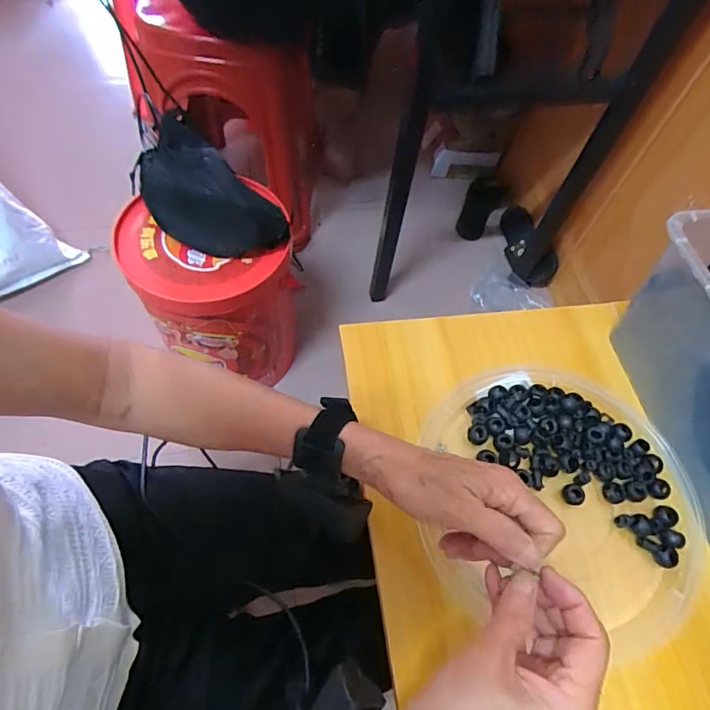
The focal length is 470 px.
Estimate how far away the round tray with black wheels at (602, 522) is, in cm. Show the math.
Opposite edges: (613, 395), (613, 663)
Physical size ≈ 22.9 cm
Apparent size = 663 - 395 = 268 px
Distance = focal length × physical size / apparent size = 470 × 22.9 / 268 = 40.2 cm
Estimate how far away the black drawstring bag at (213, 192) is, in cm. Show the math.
Opposite edges: (160, 117), (287, 242)
Physical size ≈ 26.7 cm
Apparent size = √((287 - 160)² + (242 - 117)²) = 178 px
Distance = focal length × physical size / apparent size = 470 × 26.7 / 178 = 70.5 cm
